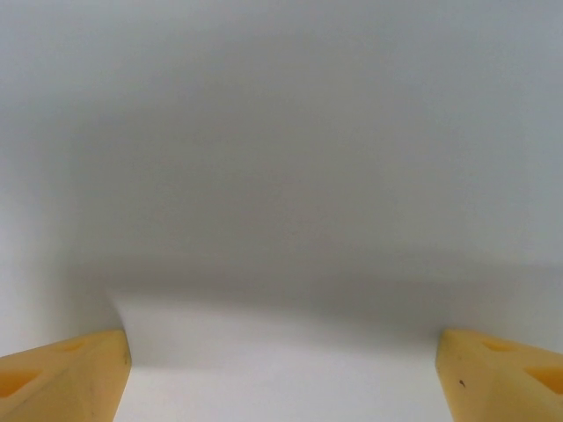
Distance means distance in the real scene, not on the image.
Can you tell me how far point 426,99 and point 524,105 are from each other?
21mm

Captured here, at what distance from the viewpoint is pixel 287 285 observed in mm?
85

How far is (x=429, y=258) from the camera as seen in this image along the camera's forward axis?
8.3 cm

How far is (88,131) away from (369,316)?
0.257 feet

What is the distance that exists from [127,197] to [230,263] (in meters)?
0.028

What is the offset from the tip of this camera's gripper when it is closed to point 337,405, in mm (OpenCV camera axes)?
(15, 19, 5)

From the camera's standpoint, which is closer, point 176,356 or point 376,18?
point 376,18

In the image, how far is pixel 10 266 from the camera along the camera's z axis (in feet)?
0.273

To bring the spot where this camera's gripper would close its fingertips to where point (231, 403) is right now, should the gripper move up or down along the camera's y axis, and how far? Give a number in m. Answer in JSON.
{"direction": "down", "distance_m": 0.018}

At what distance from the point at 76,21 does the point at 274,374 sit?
0.093m

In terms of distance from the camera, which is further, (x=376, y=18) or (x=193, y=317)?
(x=193, y=317)

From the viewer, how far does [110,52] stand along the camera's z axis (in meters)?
0.068

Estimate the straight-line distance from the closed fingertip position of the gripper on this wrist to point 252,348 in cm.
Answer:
0.9

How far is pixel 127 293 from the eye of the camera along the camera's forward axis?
86mm

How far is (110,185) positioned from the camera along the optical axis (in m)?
0.077

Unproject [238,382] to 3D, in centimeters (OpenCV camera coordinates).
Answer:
(-1.2, 4.6, 9.5)

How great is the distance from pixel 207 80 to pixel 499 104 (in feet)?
0.198

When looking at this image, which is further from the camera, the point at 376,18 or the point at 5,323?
the point at 5,323

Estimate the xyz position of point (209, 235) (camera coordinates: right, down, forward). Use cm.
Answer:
(-1.7, 0.5, 8.1)

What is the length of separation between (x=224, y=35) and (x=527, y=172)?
0.071 meters

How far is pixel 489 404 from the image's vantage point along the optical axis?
7.2 centimetres

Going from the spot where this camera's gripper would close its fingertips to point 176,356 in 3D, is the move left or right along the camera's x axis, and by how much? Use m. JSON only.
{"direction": "left", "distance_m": 0.029}

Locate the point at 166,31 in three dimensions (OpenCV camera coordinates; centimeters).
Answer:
(-2.2, -3.6, 6.6)

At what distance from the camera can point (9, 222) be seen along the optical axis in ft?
0.261

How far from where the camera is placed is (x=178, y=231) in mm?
80
